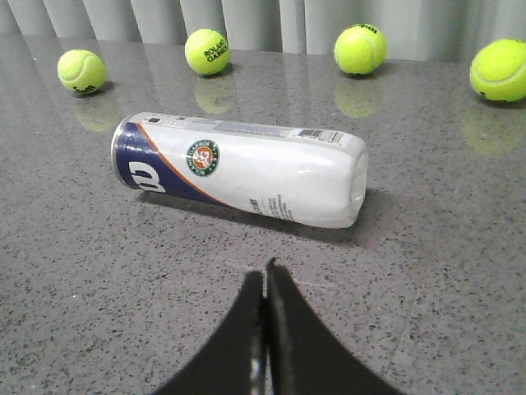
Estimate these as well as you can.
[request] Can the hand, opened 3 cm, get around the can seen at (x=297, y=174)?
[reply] no
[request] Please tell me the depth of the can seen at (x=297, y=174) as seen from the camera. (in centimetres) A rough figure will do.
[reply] It's 28 cm away.
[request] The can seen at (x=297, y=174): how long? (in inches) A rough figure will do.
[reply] That's around 8 in.
